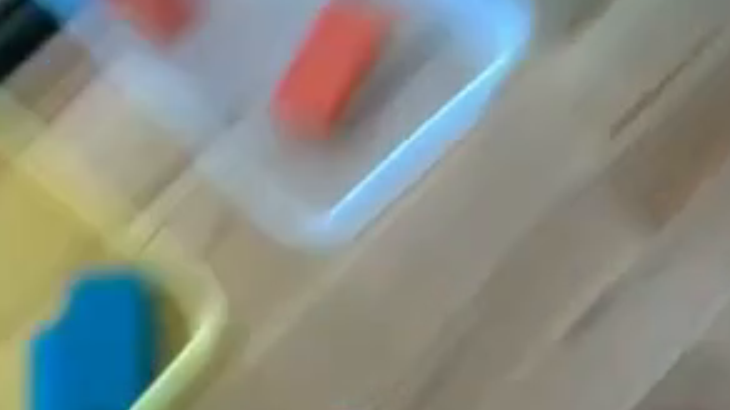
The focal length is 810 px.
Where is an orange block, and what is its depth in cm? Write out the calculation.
Pixel: (346, 38)
Endpoints: (294, 134), (368, 1)
Size in pixels = sqrt((368 - 294)^2 + (134 - 1)^2) = 152 px
Actual size ≈ 7.0 cm
Distance from the camera = focal length * actual size / size in pixels = 810 * 7.0 / 152 = 37.3 cm
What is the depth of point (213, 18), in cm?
38.3
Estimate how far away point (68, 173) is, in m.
0.37
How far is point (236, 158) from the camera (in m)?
0.37
